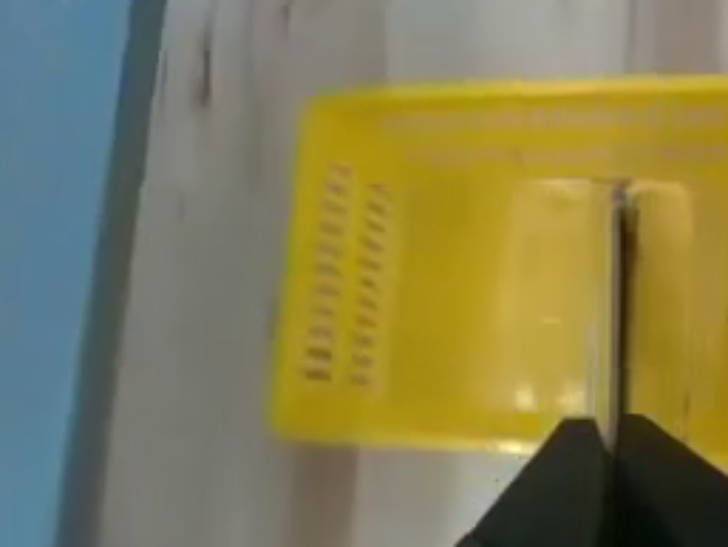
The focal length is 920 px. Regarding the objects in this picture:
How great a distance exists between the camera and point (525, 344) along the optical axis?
0.319 meters

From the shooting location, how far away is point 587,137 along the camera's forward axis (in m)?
0.296

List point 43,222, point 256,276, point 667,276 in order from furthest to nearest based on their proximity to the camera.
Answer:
1. point 256,276
2. point 667,276
3. point 43,222

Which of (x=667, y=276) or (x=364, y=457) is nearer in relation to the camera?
(x=667, y=276)

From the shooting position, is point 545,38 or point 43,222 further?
point 545,38

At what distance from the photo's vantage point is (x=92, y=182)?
21.5 cm

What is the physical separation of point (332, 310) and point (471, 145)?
74 millimetres

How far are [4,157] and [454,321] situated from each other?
0.161 m

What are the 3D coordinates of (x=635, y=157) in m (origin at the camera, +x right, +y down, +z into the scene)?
(0.092, -0.039, 0.300)

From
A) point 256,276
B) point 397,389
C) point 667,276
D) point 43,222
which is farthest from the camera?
point 256,276

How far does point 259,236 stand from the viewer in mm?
378

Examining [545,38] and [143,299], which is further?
[143,299]

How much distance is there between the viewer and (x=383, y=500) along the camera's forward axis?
334 millimetres

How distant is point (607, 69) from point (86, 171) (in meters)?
0.196

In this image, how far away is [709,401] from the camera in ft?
0.906

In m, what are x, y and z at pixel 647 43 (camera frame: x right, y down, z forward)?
(0.104, -0.084, 0.326)

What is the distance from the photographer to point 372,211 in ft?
1.095

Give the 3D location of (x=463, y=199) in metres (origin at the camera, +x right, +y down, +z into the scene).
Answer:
(0.037, -0.027, 0.334)

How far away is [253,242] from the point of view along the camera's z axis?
0.379m

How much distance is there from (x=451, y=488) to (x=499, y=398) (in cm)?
3.7

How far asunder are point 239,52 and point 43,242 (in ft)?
0.667

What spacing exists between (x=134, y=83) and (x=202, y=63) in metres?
0.190

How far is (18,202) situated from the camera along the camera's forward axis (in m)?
0.222
